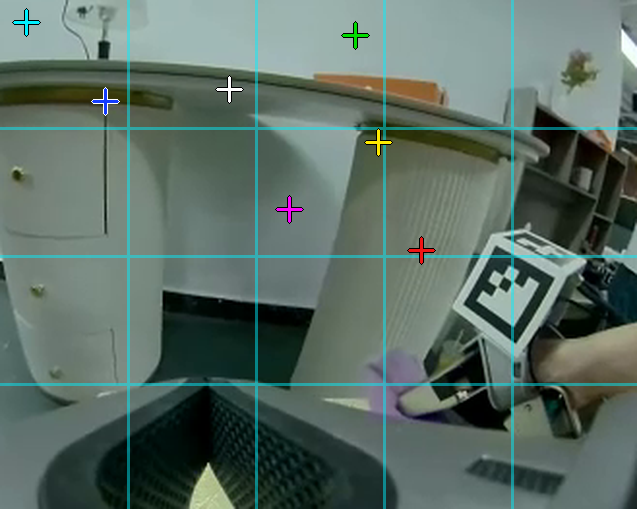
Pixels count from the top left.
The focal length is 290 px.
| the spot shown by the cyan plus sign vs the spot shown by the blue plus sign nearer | the spot shown by the blue plus sign |
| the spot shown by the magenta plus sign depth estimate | 96.2 centimetres |
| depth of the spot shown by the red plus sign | 53.6 centimetres |
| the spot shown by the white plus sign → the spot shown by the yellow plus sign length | 28.7 centimetres |
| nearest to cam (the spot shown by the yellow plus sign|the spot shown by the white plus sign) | the spot shown by the white plus sign |
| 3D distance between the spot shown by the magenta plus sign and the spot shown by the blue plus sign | 67.5 centimetres |
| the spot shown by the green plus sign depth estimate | 81.9 centimetres |
